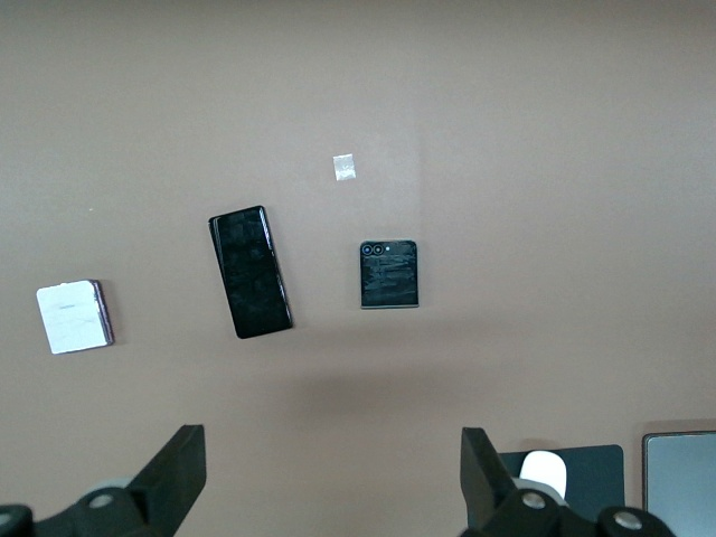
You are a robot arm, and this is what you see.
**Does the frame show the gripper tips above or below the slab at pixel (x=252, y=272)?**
below

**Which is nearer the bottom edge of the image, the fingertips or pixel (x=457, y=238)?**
the fingertips

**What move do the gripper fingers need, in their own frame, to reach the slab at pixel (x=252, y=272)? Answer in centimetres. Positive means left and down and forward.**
(+12.6, -3.0, +37.9)

